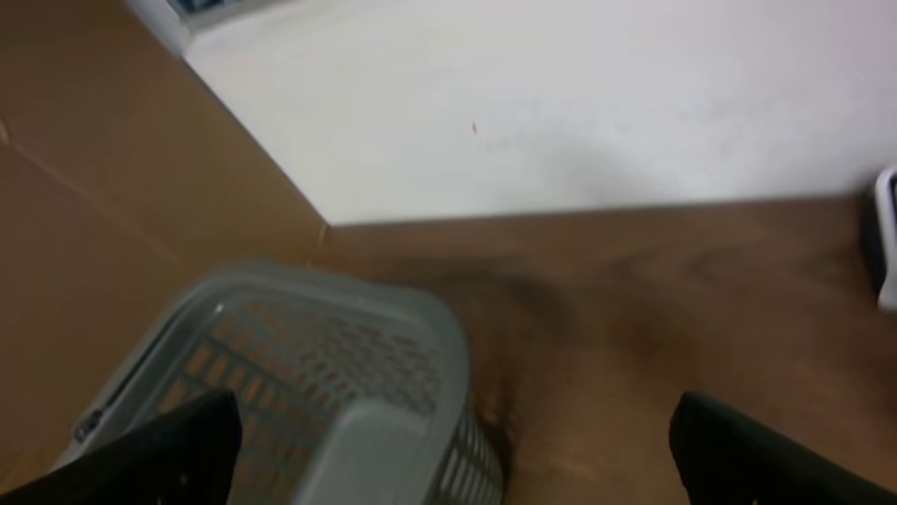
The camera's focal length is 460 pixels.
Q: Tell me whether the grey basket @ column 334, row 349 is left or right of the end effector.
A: left
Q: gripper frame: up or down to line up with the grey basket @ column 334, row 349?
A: down
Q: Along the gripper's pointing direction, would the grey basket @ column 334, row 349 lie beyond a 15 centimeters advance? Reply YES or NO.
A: YES
